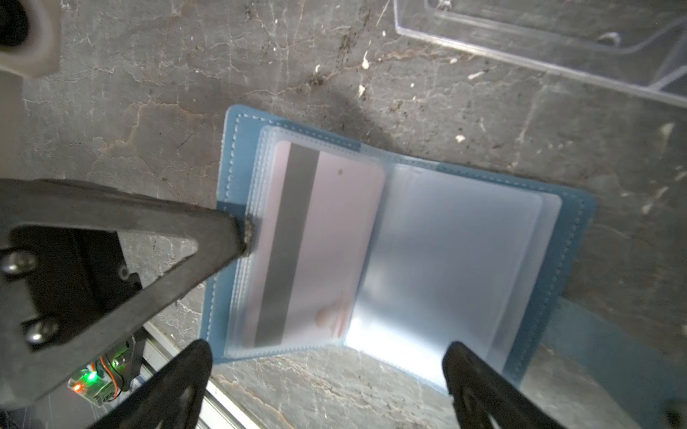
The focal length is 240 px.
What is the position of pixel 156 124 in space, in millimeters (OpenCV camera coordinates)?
(-143, -71, 200)

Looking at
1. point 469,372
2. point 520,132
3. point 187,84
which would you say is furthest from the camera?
point 187,84

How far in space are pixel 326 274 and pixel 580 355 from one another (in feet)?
0.37

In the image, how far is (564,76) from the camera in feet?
0.32

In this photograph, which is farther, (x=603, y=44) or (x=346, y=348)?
(x=346, y=348)

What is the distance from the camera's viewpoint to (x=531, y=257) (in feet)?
0.33

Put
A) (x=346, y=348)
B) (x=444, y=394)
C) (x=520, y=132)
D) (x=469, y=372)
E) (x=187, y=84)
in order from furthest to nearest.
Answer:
1. (x=187, y=84)
2. (x=346, y=348)
3. (x=444, y=394)
4. (x=520, y=132)
5. (x=469, y=372)

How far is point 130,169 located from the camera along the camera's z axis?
22.1cm

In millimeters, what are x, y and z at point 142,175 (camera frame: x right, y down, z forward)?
(-164, -33, 213)

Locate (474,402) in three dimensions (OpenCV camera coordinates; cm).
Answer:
(4.8, 5.8, 7.9)

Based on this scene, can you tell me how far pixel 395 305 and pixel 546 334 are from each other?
6.4 centimetres

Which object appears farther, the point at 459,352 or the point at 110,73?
the point at 110,73

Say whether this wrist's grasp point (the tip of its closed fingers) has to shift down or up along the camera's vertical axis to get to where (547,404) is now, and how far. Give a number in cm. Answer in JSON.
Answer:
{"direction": "down", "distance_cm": 2.9}

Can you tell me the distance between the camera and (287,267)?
0.10 meters

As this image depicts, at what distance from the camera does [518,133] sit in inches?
4.08

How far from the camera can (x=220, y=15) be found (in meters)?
0.16

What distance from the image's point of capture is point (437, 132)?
11.6 cm

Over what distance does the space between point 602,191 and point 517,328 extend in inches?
2.42

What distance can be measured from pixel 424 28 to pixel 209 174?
0.16 m

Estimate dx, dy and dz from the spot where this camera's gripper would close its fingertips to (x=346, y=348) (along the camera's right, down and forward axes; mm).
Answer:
(12, 25, 52)

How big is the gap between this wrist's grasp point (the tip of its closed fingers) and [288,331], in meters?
0.03

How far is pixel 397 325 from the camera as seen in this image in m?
0.12

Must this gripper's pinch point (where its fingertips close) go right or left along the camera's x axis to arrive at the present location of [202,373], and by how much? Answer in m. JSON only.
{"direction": "left", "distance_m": 0.045}

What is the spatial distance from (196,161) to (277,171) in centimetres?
12.5

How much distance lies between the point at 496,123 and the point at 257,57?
14.1 cm

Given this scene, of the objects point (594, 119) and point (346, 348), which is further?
point (346, 348)

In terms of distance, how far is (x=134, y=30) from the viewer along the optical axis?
0.659 ft
